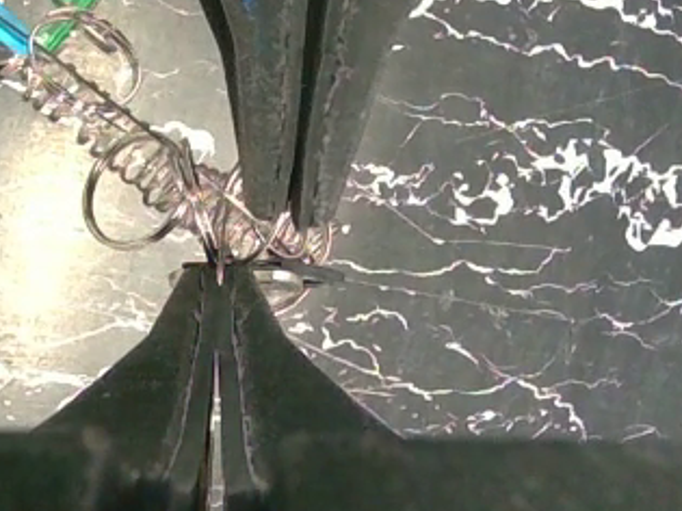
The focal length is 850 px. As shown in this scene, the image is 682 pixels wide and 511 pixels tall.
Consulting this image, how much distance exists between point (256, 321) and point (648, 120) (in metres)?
0.494

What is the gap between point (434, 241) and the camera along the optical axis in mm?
505

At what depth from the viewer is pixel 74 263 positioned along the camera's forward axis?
16.29 inches

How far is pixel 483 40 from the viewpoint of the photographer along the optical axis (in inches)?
19.12

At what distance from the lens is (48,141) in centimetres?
39.3

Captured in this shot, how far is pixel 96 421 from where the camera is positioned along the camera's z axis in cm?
7.9

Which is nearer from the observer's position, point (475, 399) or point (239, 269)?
point (239, 269)

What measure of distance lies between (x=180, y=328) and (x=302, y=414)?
1.17 inches

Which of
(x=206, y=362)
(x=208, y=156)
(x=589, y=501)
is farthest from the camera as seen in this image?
(x=208, y=156)

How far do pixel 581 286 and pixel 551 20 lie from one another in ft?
0.555

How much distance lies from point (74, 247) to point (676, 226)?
1.279ft

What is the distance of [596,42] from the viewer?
0.521 m

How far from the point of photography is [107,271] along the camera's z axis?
1.386ft

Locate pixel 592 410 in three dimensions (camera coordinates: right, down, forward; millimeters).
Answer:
(161, 99, 593)

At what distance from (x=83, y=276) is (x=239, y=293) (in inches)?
12.40

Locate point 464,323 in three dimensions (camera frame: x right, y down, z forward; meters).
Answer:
(0.072, 0.040, 0.530)

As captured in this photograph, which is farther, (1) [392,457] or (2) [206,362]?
(2) [206,362]

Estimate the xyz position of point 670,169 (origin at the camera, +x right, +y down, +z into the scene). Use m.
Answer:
(0.209, -0.056, 0.572)

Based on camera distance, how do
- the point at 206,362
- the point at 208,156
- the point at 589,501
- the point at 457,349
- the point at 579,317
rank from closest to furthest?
1. the point at 589,501
2. the point at 206,362
3. the point at 208,156
4. the point at 457,349
5. the point at 579,317

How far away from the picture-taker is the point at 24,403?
1.382 feet

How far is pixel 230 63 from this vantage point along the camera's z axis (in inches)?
4.63

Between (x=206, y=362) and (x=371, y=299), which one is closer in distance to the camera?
(x=206, y=362)

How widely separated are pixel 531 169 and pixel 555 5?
0.319 feet
